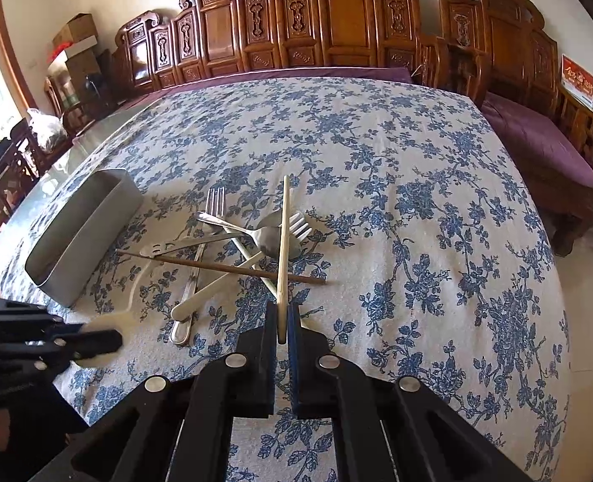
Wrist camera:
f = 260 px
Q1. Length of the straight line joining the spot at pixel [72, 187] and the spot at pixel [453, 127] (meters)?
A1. 0.830 m

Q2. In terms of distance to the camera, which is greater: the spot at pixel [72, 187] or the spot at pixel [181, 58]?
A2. the spot at pixel [181, 58]

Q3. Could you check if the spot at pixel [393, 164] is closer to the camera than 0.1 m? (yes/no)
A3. no

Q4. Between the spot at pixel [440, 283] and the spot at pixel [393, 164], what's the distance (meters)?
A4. 0.175 m

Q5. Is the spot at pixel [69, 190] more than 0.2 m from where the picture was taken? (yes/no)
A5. yes

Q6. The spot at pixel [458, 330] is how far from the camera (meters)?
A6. 0.173 m

